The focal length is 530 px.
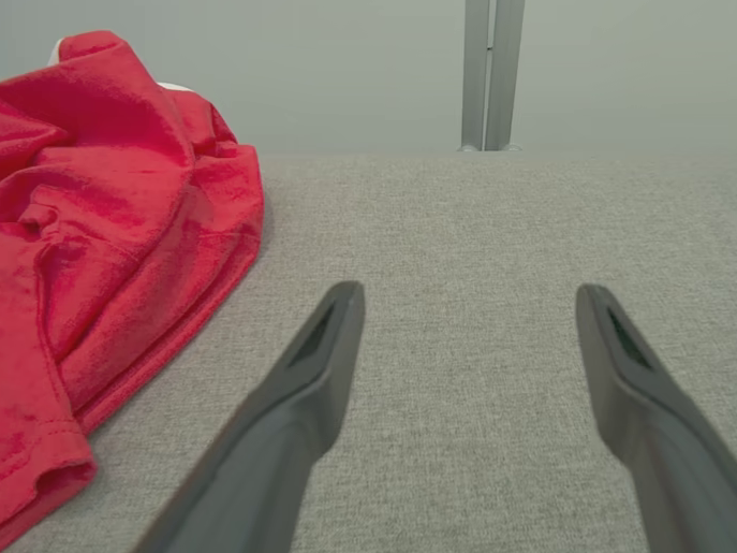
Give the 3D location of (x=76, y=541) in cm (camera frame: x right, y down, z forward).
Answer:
(-9.8, 9.0, 19.1)

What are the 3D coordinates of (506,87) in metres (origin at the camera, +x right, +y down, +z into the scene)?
(0.196, -0.270, 0.722)

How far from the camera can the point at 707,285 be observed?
0.259 metres

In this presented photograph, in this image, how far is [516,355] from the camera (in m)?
0.233

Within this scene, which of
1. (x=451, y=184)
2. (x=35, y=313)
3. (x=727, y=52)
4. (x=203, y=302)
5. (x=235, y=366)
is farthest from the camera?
(x=727, y=52)

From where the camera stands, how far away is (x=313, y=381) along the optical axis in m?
0.082

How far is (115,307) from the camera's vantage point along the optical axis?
228 millimetres

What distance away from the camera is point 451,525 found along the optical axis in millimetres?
180

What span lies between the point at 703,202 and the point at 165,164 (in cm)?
33.6

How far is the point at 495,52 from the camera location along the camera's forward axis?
69.3 cm

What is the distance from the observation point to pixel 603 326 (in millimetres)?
85

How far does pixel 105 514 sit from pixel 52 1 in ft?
2.197

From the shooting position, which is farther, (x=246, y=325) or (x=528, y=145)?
(x=528, y=145)

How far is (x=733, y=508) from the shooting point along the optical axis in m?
0.056

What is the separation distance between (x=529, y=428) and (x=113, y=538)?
0.153 metres

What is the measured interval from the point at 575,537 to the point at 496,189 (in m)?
0.249

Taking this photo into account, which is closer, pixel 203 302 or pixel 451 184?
pixel 203 302

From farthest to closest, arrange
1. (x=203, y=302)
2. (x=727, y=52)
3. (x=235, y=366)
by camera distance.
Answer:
(x=727, y=52), (x=203, y=302), (x=235, y=366)

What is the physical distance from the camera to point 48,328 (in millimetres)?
218

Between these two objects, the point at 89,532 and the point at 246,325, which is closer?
the point at 89,532

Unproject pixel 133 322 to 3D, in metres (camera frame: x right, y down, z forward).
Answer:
(-0.095, 0.019, 0.232)

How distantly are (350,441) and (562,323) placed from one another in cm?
11.5
